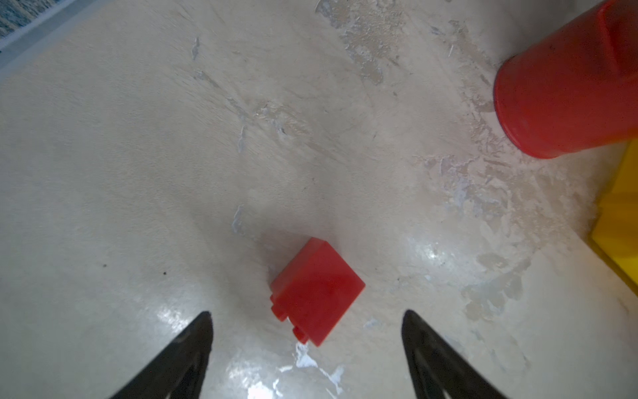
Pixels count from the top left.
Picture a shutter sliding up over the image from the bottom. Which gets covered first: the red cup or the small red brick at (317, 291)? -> the small red brick
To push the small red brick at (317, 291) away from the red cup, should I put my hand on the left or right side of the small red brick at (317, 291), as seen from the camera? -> right
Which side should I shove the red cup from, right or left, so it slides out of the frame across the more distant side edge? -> right
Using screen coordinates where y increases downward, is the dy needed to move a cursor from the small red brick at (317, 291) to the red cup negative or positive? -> negative
